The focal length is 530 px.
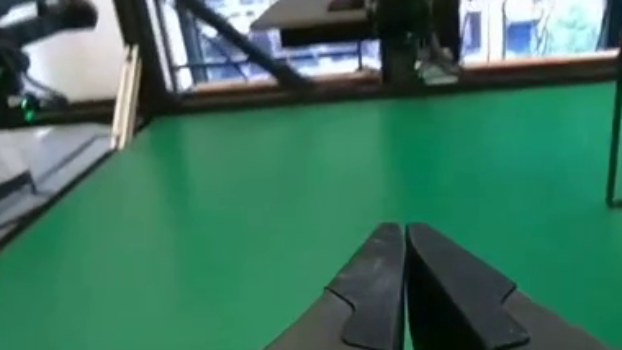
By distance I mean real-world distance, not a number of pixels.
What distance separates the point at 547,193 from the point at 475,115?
0.679 ft

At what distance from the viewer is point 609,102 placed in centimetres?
61.2

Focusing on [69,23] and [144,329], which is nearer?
[144,329]

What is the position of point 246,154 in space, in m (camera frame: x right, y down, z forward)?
(-0.073, -0.024, 0.620)

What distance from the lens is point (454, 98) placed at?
0.700 m

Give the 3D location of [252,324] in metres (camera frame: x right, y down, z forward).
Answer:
(-0.037, 0.097, 0.355)

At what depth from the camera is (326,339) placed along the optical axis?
62 mm

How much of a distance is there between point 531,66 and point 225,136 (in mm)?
439

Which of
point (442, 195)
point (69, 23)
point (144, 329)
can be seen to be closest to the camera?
point (144, 329)

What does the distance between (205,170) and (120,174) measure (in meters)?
0.102

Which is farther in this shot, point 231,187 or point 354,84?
point 354,84

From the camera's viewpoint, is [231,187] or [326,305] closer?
[326,305]

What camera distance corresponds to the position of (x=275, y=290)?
1.257ft

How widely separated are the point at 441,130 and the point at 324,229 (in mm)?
233

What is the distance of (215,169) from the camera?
1.960 feet

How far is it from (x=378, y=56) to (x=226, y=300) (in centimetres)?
47.6

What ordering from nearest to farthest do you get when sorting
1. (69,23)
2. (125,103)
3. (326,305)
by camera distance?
(326,305) → (125,103) → (69,23)

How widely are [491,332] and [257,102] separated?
2.377 ft

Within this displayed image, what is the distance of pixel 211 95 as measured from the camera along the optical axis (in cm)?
80.3

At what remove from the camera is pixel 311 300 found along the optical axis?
368 mm

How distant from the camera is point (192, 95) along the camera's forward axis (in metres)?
0.809

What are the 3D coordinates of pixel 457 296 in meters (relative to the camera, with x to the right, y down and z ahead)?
(0.020, 0.017, 0.071)

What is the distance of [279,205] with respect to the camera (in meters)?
0.500
